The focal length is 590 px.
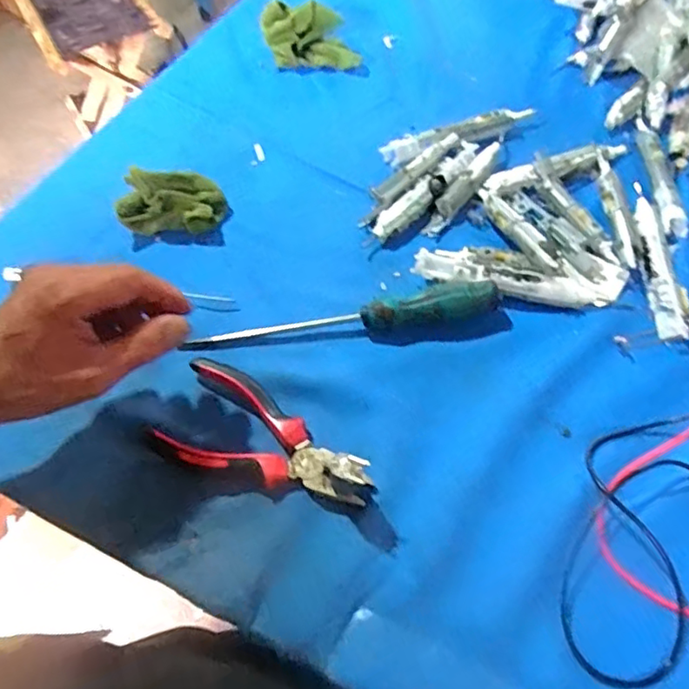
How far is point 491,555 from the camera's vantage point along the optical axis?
387 millimetres

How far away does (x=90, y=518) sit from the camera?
0.413 m

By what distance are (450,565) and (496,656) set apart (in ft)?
0.184

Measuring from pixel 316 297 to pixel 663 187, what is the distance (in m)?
0.328

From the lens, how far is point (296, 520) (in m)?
0.402

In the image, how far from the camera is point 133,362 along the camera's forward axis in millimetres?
372

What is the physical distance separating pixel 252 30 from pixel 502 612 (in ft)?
2.066

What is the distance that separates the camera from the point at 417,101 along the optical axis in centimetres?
61.7

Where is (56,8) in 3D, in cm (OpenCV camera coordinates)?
(-68.1, -79.9, 140.2)

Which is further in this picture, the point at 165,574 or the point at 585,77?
the point at 585,77

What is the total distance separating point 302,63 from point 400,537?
51.6cm

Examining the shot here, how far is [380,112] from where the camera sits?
23.94 inches

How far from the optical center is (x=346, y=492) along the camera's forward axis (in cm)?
40.6

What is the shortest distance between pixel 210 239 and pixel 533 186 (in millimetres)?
300

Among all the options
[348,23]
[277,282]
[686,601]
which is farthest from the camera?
[348,23]

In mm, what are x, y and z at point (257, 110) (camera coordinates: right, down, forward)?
(-94, -257, 641)

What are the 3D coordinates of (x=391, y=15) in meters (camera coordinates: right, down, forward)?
(0.059, -0.406, 0.706)

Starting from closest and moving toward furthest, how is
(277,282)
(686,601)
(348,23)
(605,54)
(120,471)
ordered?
(686,601), (120,471), (277,282), (605,54), (348,23)

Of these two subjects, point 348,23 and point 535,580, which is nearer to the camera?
point 535,580

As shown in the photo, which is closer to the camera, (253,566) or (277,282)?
(253,566)

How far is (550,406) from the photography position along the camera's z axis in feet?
1.424

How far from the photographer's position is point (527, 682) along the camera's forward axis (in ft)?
1.156

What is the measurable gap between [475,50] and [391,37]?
10.1cm
